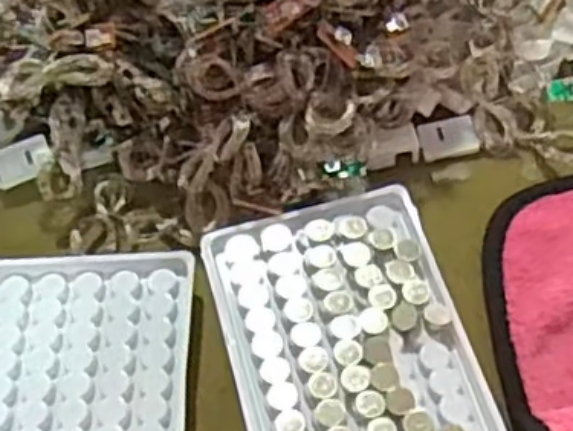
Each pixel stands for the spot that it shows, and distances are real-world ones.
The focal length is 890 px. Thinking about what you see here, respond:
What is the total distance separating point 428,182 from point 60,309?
17.6cm

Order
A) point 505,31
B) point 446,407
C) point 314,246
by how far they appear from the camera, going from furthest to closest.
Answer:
point 505,31 > point 314,246 > point 446,407

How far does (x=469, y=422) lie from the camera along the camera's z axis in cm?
33.9

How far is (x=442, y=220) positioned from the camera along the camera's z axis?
15.91 inches

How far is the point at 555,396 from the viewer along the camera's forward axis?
35.3 centimetres

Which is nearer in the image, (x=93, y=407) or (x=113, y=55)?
(x=93, y=407)

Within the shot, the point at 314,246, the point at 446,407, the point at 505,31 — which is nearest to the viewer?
the point at 446,407

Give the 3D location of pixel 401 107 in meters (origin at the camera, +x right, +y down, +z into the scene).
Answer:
(0.053, -0.049, 0.409)

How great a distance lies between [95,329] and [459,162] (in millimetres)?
185

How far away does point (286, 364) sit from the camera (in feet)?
1.15

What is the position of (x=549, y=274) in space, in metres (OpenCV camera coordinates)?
(0.113, 0.025, 0.379)

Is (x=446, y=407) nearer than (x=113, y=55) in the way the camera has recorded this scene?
Yes

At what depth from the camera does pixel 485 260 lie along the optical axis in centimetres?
38.9

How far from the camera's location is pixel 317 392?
344 millimetres

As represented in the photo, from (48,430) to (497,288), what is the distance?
196mm

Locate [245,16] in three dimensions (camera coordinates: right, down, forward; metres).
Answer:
(-0.017, -0.082, 0.377)

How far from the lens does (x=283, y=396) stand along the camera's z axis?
344 millimetres

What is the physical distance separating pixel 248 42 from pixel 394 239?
0.10 m

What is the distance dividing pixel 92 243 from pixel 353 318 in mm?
127

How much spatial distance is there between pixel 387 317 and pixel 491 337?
0.05 meters

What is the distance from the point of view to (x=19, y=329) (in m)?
0.38

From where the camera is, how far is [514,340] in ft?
1.20

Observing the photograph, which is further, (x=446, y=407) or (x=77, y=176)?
(x=77, y=176)
